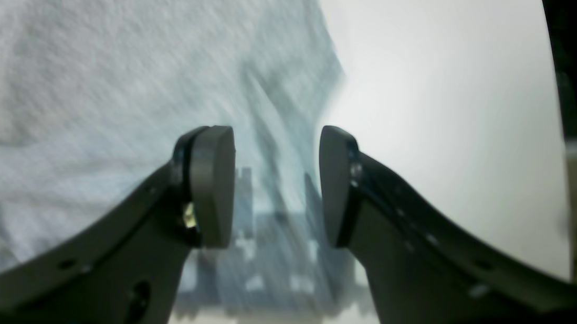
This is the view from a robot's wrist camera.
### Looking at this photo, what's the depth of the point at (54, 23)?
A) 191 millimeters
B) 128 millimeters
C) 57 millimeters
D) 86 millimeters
A)

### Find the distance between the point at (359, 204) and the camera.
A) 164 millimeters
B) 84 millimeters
B)

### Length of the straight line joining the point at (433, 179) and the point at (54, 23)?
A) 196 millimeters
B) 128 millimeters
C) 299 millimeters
C)

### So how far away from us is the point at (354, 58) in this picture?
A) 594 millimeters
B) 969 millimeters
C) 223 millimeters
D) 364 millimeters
C)

